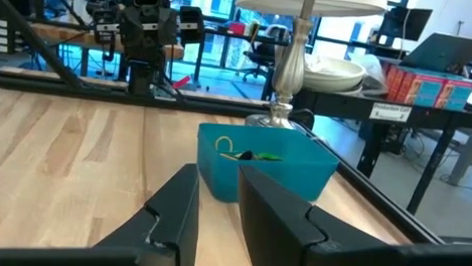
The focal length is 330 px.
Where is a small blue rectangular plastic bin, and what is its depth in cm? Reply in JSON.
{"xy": [304, 168], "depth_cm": 44.0}
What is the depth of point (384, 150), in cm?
314.0
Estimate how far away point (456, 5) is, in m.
3.64
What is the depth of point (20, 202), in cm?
36.4
